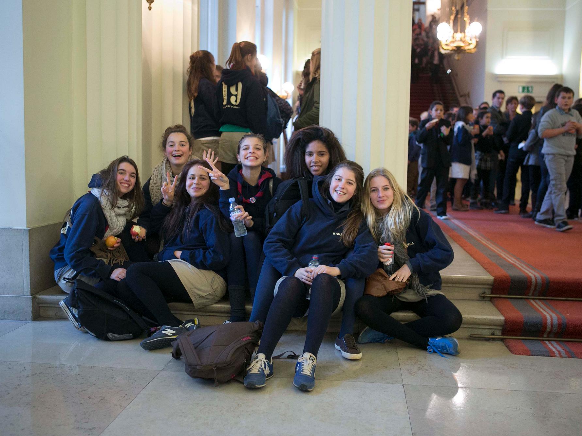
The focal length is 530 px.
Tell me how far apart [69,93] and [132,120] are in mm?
461

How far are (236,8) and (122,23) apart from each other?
4059 millimetres

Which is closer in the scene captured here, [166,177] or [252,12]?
[166,177]

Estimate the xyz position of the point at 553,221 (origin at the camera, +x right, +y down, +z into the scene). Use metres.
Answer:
(3.23, 0.04, 6.49)

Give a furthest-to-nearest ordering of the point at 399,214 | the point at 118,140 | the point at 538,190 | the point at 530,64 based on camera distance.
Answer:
1. the point at 530,64
2. the point at 538,190
3. the point at 118,140
4. the point at 399,214

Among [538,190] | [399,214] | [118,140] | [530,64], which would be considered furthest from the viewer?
[530,64]

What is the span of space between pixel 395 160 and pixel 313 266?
119cm

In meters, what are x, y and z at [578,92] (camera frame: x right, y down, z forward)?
(6.92, -3.03, 12.68)

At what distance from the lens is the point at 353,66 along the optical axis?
12.0 ft

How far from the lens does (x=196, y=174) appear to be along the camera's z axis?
3.36 meters

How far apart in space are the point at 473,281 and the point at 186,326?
1931 mm

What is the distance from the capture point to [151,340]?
290cm

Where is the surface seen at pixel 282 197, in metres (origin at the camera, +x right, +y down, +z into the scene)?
(-0.05, -0.13, 3.32)

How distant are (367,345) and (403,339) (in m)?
0.22

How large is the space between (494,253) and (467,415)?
99.8 inches

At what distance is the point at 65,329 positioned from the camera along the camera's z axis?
3.26 meters

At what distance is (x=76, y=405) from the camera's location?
7.38ft

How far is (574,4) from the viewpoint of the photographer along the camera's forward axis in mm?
13167

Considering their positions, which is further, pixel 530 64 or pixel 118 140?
pixel 530 64

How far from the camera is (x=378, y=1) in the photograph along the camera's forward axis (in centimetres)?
359

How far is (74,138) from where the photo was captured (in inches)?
151

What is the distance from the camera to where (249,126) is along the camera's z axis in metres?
4.64

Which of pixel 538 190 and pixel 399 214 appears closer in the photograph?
pixel 399 214
